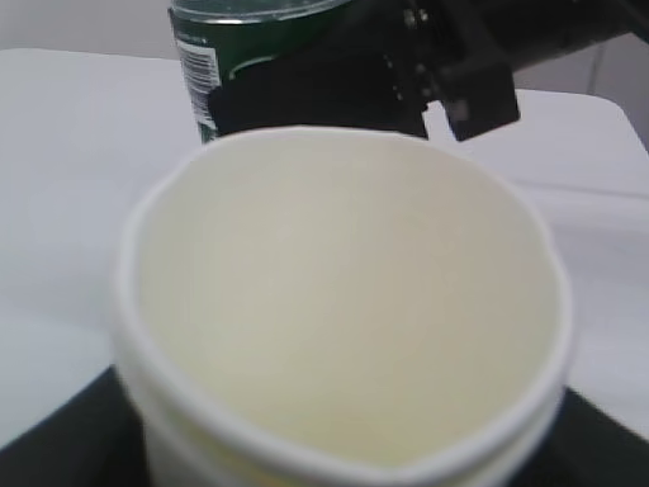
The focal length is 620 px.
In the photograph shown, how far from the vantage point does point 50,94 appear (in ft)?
1.711

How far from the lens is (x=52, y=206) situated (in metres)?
0.372

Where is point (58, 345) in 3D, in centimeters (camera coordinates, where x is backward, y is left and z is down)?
(-27.6, 11.6, 4.4)

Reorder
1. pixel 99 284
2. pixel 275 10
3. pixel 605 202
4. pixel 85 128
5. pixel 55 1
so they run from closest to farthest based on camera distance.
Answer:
pixel 275 10 < pixel 99 284 < pixel 605 202 < pixel 85 128 < pixel 55 1

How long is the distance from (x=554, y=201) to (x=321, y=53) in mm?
244

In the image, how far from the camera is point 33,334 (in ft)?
0.923

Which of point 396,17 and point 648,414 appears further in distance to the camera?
point 648,414

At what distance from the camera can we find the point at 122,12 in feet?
2.249

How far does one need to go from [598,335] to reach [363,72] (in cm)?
17.4

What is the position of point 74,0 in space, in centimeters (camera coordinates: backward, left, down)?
(-65.1, 26.8, -26.0)

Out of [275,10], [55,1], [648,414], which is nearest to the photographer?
[275,10]

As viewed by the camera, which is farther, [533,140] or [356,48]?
[533,140]

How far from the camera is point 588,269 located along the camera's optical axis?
0.333m

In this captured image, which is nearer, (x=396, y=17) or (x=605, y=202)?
(x=396, y=17)

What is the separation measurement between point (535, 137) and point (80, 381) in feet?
1.189

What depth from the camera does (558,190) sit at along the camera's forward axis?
1.324 ft

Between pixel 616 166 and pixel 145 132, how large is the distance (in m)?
0.338

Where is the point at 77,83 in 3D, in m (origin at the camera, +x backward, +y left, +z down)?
(-0.546, 0.220, -0.143)

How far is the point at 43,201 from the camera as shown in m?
0.377

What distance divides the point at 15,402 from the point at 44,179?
192mm

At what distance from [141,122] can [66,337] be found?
0.241 meters

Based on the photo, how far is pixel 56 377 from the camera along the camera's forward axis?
260mm

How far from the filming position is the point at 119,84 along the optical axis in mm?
546
